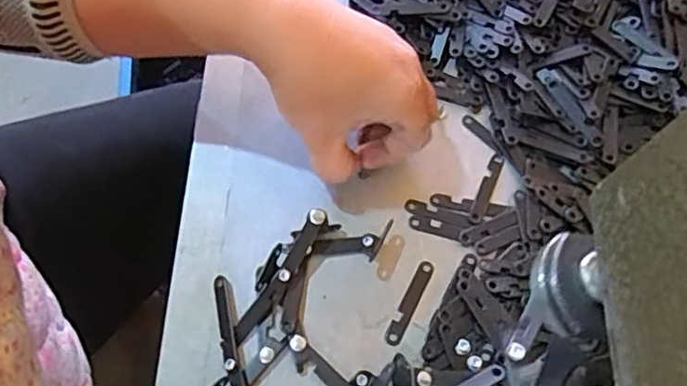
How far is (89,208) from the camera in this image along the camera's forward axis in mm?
512

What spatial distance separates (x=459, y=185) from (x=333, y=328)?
0.389ft

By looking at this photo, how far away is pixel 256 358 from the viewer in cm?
34.3

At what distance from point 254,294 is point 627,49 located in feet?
0.955

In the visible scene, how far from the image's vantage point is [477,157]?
0.414 metres

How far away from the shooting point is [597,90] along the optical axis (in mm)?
426

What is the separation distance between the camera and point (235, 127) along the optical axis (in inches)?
15.63

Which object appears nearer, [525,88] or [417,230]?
[417,230]

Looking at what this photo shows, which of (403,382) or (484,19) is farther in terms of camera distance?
(484,19)

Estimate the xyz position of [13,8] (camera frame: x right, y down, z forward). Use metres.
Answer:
(-0.166, -0.093, 0.319)

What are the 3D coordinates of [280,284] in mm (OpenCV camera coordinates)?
(-34, 49, 352)

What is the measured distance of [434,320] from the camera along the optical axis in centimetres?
36.4

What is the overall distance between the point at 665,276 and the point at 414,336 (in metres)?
0.259

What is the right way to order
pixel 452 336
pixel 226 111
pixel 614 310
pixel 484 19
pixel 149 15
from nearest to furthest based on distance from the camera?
pixel 614 310 → pixel 149 15 → pixel 452 336 → pixel 226 111 → pixel 484 19

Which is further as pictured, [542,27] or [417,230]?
[542,27]

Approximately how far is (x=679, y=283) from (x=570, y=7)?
379 mm

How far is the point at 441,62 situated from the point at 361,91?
13.1 cm

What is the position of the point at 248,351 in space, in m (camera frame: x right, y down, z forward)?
(-0.050, 0.083, 0.344)

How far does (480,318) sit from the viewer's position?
1.193 ft

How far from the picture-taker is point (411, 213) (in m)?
0.392

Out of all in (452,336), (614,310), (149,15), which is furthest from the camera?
(452,336)

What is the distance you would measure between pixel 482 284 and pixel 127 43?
0.770 ft

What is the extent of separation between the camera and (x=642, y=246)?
0.117 m
